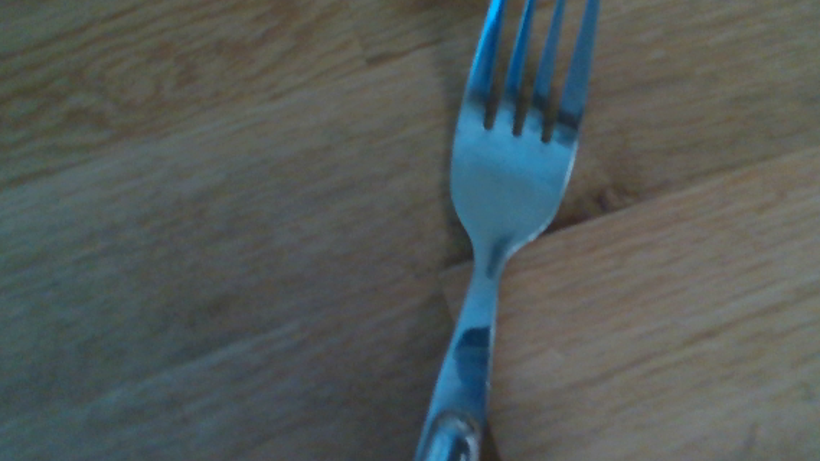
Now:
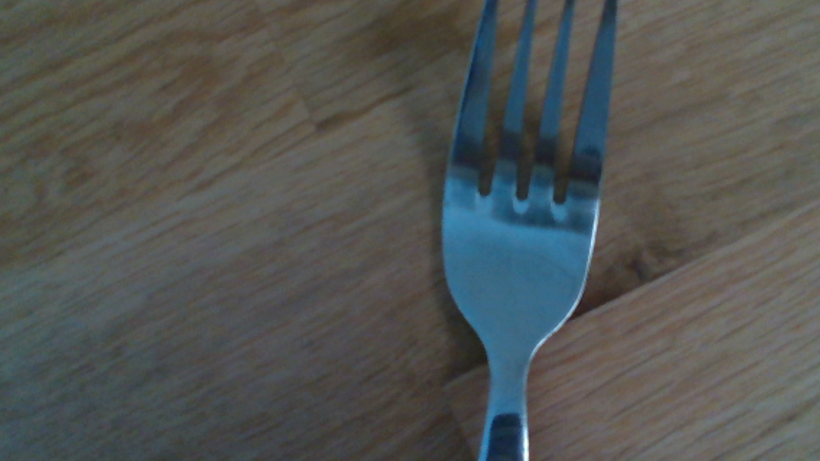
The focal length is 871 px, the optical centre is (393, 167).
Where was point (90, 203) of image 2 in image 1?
[191, 101]
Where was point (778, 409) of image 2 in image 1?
[695, 321]
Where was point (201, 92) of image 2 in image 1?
[282, 26]
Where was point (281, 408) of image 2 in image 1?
[315, 270]
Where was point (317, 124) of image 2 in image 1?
[368, 59]
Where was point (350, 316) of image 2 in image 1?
[375, 209]
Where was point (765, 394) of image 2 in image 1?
[687, 308]
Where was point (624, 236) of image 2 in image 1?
[594, 175]
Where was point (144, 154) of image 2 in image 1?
[235, 69]
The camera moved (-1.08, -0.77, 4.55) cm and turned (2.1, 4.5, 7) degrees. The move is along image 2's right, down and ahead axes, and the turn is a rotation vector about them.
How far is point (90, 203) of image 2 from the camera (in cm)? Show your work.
Same point in image 1: (191, 101)
Lens distortion: small
Without the rotation = (191, 101) rotated by (-2.1, -4.5, -7) degrees = (113, 162)
Disparity in y = 162 − 203 = -41 px
Pixels from centre = 162 − 167 = -5 px
Depth = (focal length × move down − pixels from centre × move ahead) / disparity = (871 × (-0.77) − (-5) × 4.55) / (-41) = (-670.67 − (-22.75)) / (-41) = -647.92 / (-41) = 15.8 cm
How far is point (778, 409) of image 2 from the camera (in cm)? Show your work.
Same point in image 1: (695, 321)
Lens distortion: small
Without the rotation = (695, 321) rotated by (-2.1, -4.5, -7) degrees = (640, 317)
Disparity in x = 640 − 778 = -138 px
Pixels from centre = 640 − 393 = 247 px
Depth = (focal length × move right − pixels from centre × move ahead) / disparity = (871 × (-1.08) − 247 × 4.55) / (-138) = (-940.68 − 1123.85) / (-138) = -2064.53 / (-138) = 15.0 cm
